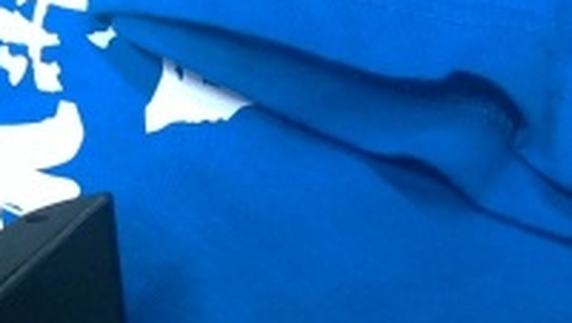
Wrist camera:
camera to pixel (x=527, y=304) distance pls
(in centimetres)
7.9 centimetres
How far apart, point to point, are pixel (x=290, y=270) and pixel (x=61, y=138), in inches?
1.7 inches
